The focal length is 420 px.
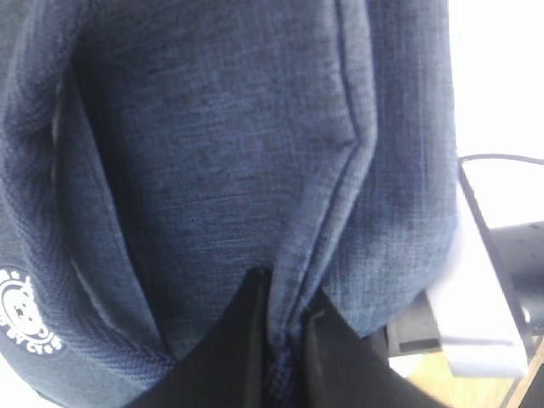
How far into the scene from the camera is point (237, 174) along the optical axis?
111 mm

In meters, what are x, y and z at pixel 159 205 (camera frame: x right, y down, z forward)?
(-0.032, 0.004, 0.119)

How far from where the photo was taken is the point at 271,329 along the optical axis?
0.298 ft

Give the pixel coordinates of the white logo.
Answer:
[25, 313]

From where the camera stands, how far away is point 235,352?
3.07 inches

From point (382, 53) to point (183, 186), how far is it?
6.2cm

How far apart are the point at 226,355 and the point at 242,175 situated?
48mm

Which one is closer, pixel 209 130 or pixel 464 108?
pixel 209 130

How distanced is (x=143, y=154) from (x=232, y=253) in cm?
3.7

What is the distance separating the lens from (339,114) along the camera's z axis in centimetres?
9.8

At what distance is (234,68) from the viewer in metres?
0.103

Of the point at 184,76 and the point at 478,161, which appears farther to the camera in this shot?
the point at 478,161

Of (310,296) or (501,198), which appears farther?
(501,198)

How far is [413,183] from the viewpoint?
108 mm

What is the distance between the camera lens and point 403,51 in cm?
10.0

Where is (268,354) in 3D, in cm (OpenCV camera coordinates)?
(-0.1, 3.4, 8.8)

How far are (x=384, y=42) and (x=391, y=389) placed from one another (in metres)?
0.075

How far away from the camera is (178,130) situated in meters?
0.110
